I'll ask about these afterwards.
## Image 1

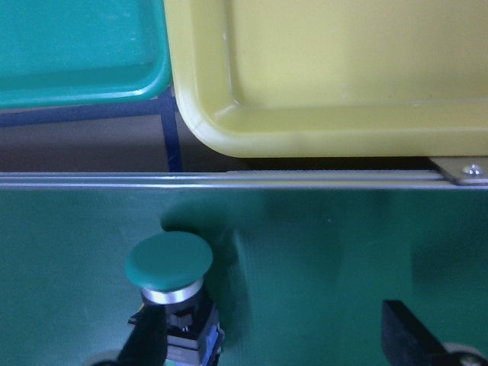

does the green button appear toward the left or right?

left

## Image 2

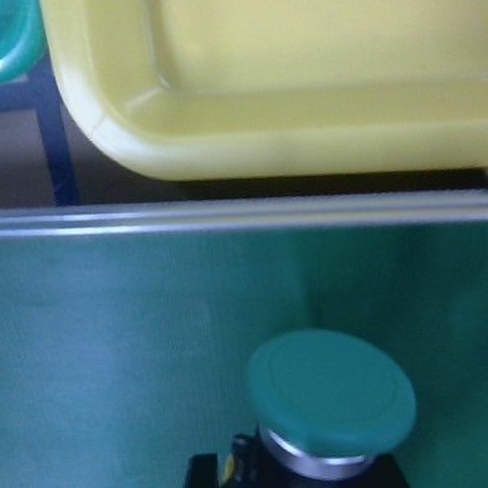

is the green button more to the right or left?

right

